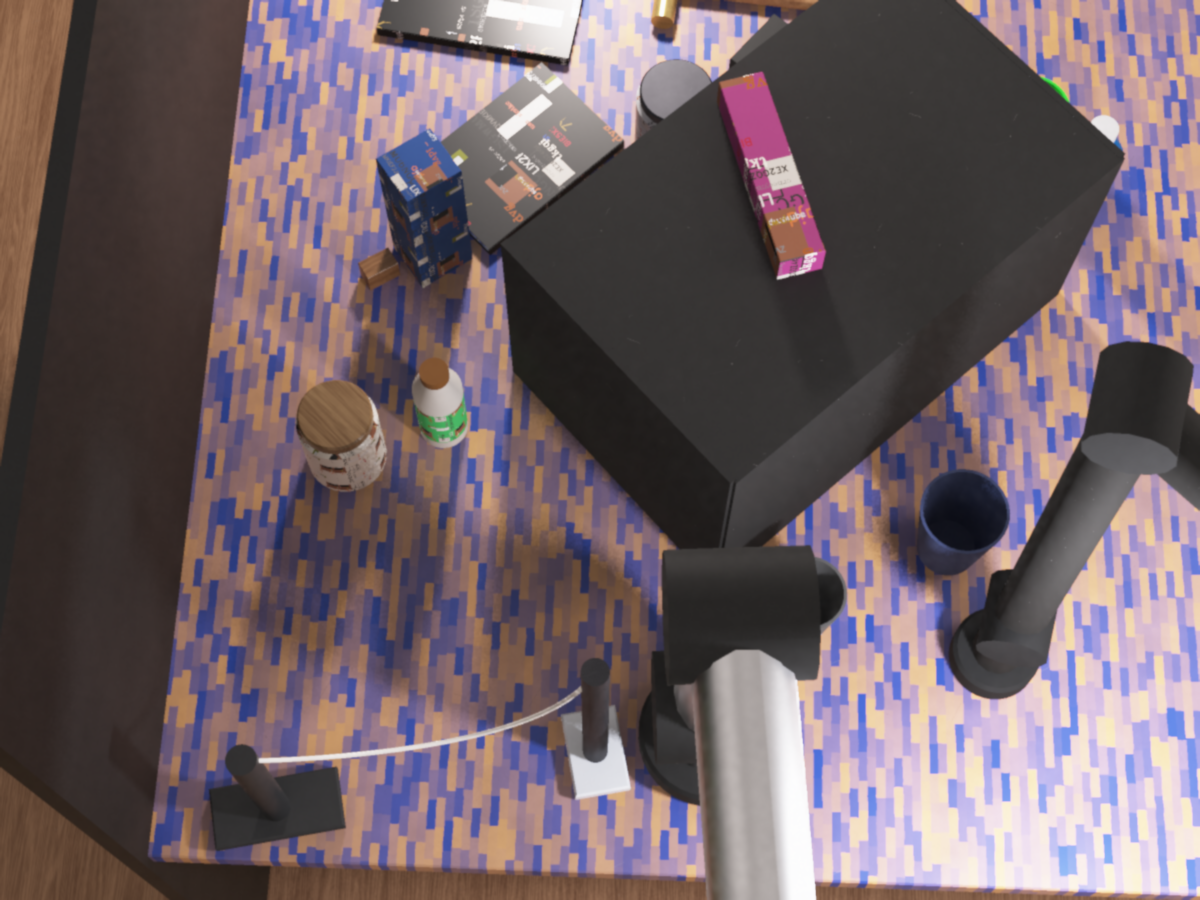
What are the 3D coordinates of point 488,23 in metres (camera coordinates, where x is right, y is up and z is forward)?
(-0.128, 0.491, 2.295)

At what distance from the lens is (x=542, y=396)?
2.12 m

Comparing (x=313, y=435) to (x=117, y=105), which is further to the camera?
(x=313, y=435)

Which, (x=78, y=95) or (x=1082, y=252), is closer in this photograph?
(x=78, y=95)

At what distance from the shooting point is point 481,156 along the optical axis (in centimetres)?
223.1

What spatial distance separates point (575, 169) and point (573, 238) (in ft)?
1.21

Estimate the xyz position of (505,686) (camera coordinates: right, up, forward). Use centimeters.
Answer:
(-9.6, -24.0, 202.2)

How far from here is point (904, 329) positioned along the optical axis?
72.51 inches

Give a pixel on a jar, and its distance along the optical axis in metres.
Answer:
[341,435], 1.995 metres

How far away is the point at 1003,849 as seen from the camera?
1.96m

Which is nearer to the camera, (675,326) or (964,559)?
(675,326)

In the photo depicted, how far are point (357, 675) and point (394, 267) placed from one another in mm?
452

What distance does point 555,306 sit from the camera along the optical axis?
6.112 feet

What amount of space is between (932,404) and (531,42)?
0.62 metres

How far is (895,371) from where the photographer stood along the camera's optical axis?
190.0 cm

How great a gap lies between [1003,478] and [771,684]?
66.3 cm

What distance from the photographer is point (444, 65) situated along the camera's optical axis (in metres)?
2.29

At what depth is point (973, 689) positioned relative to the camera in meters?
2.00
